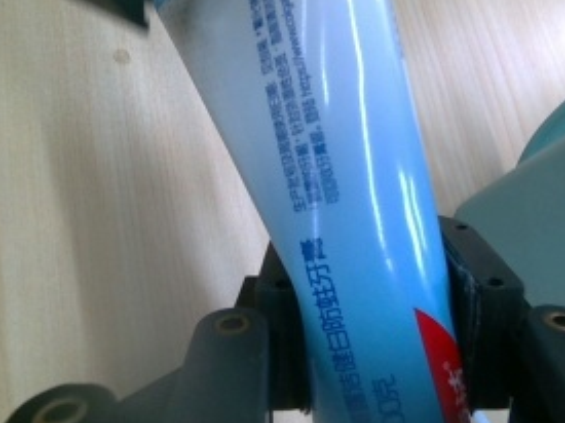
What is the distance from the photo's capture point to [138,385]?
0.143 meters

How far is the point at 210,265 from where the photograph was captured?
16.3cm

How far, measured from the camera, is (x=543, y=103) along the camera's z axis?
0.273 metres

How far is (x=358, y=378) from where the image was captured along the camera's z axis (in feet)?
0.229

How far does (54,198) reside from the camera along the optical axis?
0.501 ft

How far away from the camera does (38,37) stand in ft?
0.555

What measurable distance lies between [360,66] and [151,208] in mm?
115

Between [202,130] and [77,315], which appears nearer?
[77,315]

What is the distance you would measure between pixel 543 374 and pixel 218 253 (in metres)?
0.124

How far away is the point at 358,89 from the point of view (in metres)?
0.064

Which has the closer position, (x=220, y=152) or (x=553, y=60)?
(x=220, y=152)

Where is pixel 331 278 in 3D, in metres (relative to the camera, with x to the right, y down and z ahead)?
(0.008, 0.011, 0.070)

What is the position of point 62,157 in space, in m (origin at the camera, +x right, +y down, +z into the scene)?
(-0.073, -0.018, 0.158)

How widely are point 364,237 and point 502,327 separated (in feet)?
0.092

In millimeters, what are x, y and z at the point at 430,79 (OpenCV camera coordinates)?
(81, -72, 239)

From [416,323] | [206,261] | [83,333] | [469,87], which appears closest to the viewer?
[416,323]

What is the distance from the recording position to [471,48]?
0.859 ft

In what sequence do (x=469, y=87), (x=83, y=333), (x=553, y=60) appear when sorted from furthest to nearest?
1. (x=553, y=60)
2. (x=469, y=87)
3. (x=83, y=333)

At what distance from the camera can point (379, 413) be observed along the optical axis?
2.72 inches

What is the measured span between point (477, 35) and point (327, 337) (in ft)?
0.860

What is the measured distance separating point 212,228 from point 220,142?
36mm

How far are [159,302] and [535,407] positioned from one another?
0.121m

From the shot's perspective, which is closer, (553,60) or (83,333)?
(83,333)
